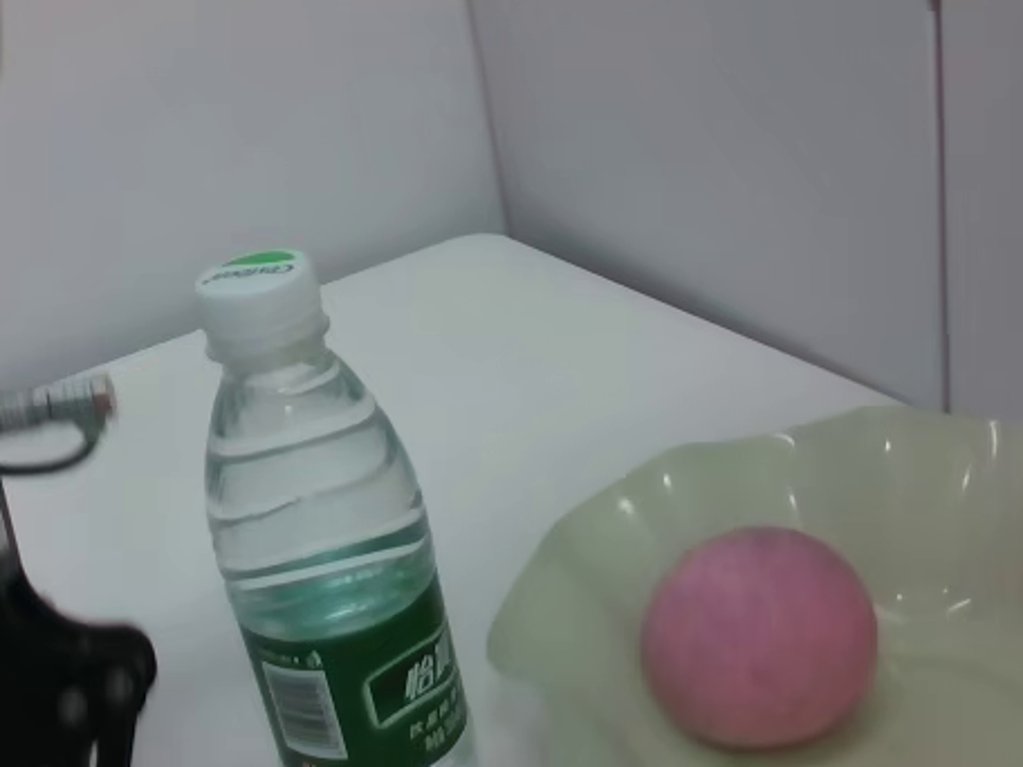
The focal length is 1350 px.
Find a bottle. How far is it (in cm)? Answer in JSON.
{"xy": [328, 622], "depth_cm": 36.5}
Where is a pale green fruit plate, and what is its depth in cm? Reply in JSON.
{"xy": [788, 765], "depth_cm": 40.1}
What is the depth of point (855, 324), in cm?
59.6
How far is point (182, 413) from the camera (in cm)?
72.5
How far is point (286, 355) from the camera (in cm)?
34.7
